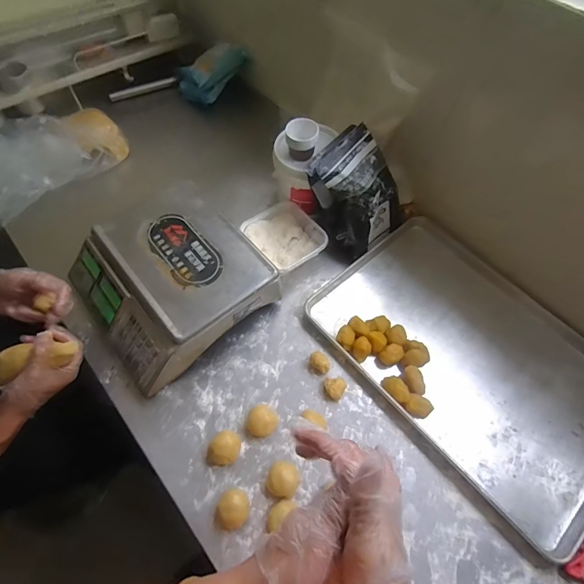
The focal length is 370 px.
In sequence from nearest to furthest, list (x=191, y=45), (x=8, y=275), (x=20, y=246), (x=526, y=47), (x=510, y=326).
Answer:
(x=526, y=47) < (x=8, y=275) < (x=510, y=326) < (x=20, y=246) < (x=191, y=45)

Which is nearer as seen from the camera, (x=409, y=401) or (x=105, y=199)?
(x=409, y=401)

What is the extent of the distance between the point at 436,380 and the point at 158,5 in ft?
4.183

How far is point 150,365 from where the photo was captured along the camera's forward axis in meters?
0.656

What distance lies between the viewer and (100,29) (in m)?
1.029

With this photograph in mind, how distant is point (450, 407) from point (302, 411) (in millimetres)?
297

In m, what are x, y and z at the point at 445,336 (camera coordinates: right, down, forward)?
(0.333, 0.096, 0.795)

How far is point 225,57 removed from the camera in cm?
105.1

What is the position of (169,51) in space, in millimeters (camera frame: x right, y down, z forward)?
(-379, -745, 1135)

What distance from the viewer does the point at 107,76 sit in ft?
3.533

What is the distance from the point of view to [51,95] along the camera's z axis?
1017 millimetres

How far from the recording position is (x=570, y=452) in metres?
0.690

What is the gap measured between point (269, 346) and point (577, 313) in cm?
73.0

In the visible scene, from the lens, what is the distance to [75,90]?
104.1 centimetres

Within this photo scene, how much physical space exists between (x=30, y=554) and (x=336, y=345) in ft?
4.123

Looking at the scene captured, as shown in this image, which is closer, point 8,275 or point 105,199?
point 8,275

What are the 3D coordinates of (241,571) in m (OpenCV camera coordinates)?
(-0.041, 0.225, 0.295)

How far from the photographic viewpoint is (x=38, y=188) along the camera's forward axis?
89.3 centimetres

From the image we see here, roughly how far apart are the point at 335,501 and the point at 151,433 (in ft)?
1.543

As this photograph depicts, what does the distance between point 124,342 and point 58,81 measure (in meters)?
0.822

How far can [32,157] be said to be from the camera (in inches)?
35.24

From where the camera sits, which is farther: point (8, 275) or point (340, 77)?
point (340, 77)

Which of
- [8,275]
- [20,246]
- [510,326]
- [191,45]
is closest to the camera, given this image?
[8,275]
